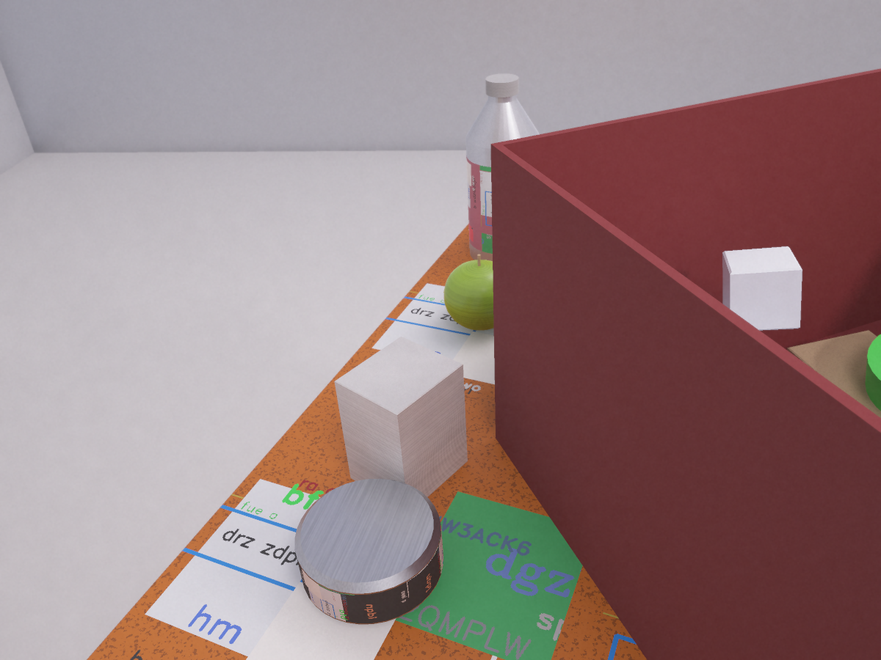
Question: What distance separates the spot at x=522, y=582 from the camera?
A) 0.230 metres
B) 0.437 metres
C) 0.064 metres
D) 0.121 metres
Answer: B

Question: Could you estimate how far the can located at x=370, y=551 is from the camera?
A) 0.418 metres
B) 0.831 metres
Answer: A

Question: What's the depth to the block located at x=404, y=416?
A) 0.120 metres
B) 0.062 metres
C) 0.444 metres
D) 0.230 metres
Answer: C

